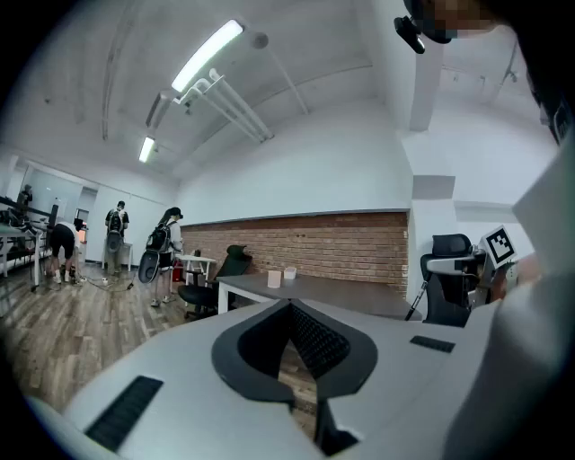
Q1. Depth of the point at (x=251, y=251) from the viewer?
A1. 191.7 cm, roughly.

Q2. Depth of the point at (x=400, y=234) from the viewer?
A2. 109.3 cm, roughly.

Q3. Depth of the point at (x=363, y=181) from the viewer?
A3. 122.1 cm, roughly.

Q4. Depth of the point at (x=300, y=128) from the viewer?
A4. 175.1 cm, roughly.

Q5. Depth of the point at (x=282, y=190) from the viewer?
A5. 167.7 cm, roughly.

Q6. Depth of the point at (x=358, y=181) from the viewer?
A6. 124.4 cm, roughly.

